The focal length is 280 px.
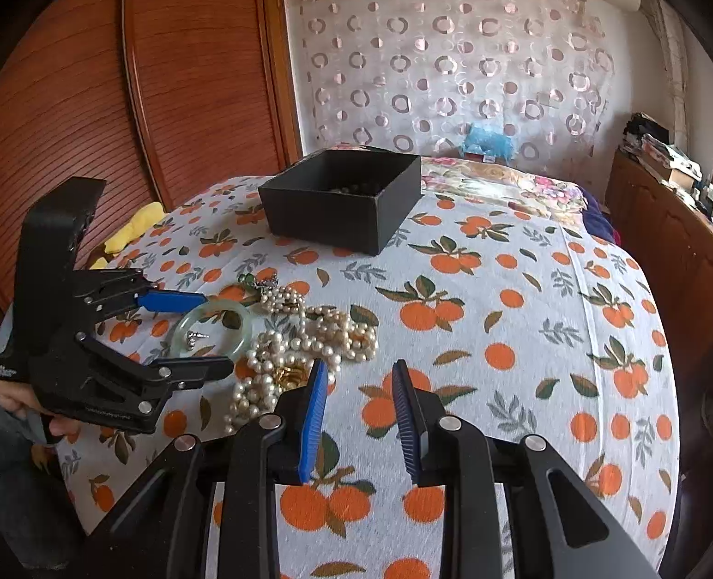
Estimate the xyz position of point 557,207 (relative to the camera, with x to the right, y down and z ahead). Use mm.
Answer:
(819, -343, 917)

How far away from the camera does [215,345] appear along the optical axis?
0.627 ft

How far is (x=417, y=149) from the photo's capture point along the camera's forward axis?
1.934 meters

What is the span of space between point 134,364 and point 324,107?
7.857 ft

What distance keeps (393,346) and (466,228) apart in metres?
0.163

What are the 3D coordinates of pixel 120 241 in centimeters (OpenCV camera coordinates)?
(-59.1, -12.5, 52.2)

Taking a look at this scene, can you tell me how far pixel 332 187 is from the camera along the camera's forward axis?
351 millimetres

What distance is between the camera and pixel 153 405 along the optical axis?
108 millimetres

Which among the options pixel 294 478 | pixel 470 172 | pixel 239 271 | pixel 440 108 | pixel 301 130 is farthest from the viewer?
pixel 301 130

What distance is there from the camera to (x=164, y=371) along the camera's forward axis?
0.125m

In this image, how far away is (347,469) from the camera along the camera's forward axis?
12.3 centimetres

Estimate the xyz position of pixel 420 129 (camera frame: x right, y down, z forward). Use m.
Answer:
(0.468, -1.184, 1.820)

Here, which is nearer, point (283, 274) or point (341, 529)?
point (341, 529)

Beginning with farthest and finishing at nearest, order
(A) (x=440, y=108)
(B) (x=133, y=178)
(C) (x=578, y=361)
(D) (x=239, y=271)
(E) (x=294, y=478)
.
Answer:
(A) (x=440, y=108) → (B) (x=133, y=178) → (D) (x=239, y=271) → (C) (x=578, y=361) → (E) (x=294, y=478)

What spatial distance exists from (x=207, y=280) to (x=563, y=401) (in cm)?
30.6

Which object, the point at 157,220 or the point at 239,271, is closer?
the point at 239,271

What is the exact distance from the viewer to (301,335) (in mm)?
188

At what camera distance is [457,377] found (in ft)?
0.512

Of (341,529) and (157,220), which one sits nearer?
(341,529)

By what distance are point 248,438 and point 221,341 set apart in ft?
0.476

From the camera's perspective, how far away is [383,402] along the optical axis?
0.150 metres

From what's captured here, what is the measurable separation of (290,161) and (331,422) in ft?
4.943

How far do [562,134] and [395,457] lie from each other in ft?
7.077
